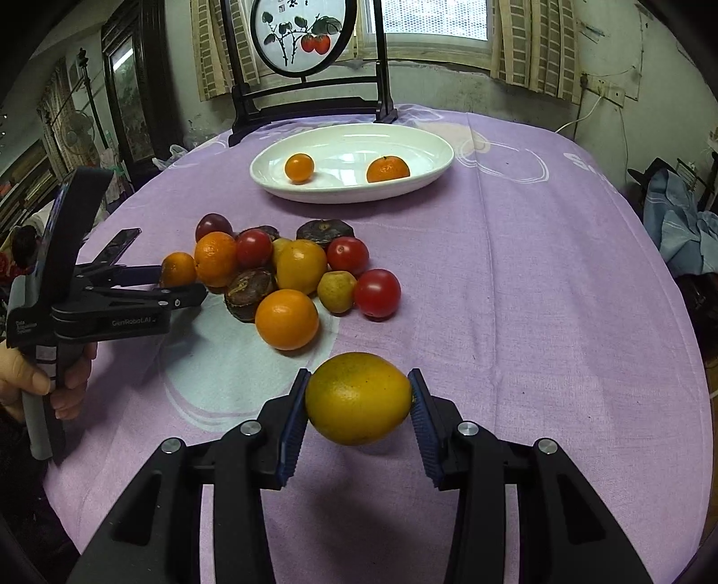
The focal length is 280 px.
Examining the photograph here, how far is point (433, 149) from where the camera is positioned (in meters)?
0.32

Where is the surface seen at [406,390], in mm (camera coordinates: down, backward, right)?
(31, -97, 17)

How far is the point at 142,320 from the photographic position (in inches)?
5.05

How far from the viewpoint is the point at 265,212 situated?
0.908 feet

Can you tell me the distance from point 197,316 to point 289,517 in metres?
0.16

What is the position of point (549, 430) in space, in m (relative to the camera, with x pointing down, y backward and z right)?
(0.071, -0.118, 0.108)

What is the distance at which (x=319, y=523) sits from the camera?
0.342 feet

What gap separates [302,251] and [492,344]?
138 millimetres

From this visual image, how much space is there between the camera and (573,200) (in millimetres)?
255

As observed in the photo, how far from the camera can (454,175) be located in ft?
0.97

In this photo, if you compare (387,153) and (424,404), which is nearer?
(424,404)

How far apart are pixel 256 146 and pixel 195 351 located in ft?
1.40

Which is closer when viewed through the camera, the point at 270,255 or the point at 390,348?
the point at 390,348

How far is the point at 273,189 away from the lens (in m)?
0.25

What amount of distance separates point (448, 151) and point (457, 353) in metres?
0.26

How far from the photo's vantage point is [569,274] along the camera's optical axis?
186 millimetres

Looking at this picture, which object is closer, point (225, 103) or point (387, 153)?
point (387, 153)
